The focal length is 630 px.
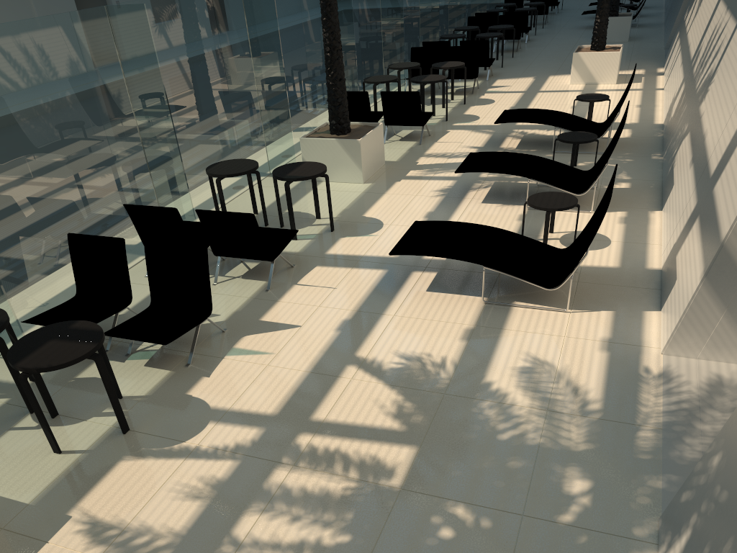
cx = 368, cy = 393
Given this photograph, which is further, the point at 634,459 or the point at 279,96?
the point at 279,96

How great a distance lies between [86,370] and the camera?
5795 millimetres

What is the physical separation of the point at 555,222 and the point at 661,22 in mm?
18486

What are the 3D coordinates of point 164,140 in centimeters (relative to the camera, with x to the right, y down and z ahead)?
(-239, -295, 733)

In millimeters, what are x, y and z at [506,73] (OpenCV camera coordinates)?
(3492, -8111, 15900)

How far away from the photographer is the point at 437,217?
828 cm

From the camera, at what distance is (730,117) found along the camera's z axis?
5.89 m

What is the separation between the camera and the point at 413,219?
826cm

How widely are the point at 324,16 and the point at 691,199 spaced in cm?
568

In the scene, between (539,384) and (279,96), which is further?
(279,96)

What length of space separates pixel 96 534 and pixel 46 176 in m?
4.04

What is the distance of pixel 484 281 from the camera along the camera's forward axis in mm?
6689

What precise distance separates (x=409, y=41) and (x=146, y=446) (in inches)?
560

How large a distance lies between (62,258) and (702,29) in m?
10.5

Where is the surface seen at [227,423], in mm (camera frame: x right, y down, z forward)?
(-1128, 243, 5006)

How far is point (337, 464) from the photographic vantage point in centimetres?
453

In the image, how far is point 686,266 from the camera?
218 inches

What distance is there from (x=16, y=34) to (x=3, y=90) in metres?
0.54

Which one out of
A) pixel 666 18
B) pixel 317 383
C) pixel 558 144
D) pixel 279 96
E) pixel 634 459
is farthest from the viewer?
pixel 666 18

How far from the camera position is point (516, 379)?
523 cm

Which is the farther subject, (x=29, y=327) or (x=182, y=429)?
(x=29, y=327)

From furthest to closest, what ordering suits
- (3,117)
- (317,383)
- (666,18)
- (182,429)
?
1. (666,18)
2. (3,117)
3. (317,383)
4. (182,429)

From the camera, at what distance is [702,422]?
4.63 m
